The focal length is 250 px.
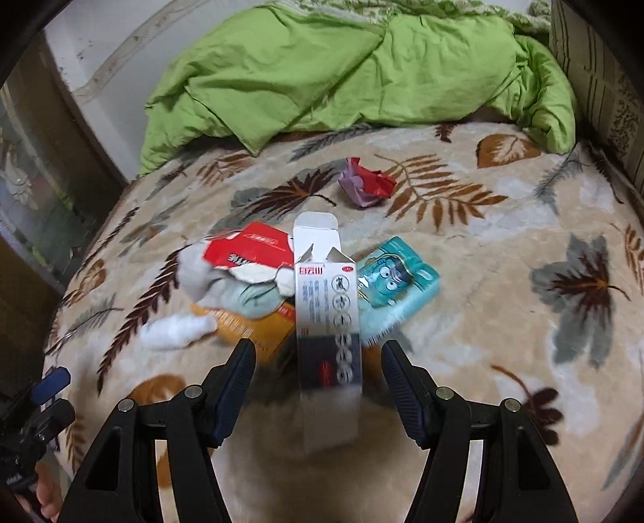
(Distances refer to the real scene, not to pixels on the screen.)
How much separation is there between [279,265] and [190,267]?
66 mm

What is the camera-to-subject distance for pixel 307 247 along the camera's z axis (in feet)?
0.502

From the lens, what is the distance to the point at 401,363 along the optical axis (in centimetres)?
9.3

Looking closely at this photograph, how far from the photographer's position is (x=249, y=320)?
0.575 feet

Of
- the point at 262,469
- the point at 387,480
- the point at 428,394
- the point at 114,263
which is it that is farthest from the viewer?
the point at 114,263

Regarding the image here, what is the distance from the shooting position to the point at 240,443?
14.2 cm

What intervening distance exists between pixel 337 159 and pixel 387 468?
0.346m

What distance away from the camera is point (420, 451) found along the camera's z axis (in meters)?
0.112

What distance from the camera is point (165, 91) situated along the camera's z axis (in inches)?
13.73

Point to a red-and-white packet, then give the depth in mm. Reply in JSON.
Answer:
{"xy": [249, 250], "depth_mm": 166}

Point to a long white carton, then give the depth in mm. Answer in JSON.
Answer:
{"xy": [326, 321], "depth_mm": 119}

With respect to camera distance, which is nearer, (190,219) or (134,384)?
(134,384)

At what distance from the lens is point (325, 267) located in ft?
0.404

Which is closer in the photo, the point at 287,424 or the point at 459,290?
the point at 287,424

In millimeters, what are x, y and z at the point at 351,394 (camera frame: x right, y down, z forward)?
(19, 64, 125)

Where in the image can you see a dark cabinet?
[36, 193]

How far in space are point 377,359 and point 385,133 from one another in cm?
35.1

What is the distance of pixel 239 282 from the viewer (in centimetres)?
17.6

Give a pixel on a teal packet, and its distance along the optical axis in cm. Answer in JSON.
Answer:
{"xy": [395, 289], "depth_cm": 16.7}

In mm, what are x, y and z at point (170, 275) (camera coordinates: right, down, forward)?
(-180, -3, 266)

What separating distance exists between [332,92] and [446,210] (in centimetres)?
31.8
